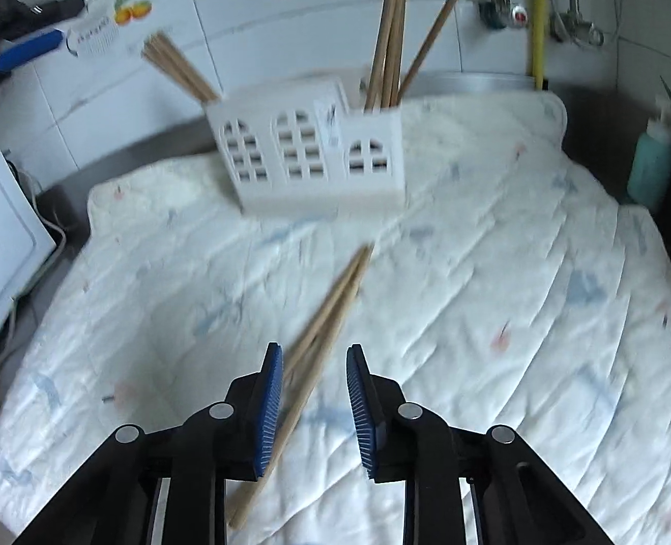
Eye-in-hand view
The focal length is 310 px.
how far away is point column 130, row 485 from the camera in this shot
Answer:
Around 4.5 cm.
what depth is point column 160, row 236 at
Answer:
Around 36.2 cm.
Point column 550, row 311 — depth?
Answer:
Around 19.2 cm.
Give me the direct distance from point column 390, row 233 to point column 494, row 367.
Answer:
Around 15.6 cm.
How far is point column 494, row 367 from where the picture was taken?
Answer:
Around 17.4 cm.
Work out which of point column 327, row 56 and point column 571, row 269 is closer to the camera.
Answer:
Point column 571, row 269.
